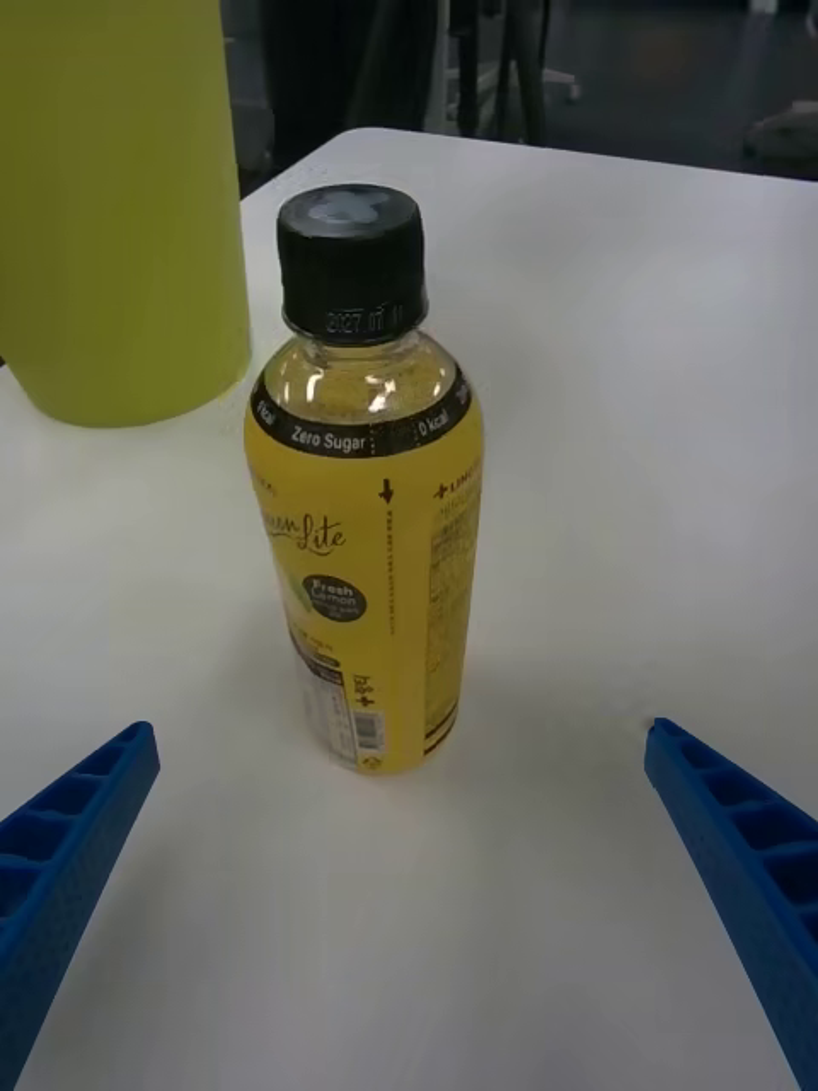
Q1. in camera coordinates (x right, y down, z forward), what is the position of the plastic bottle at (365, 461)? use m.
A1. (-0.009, -0.020, 0.149)

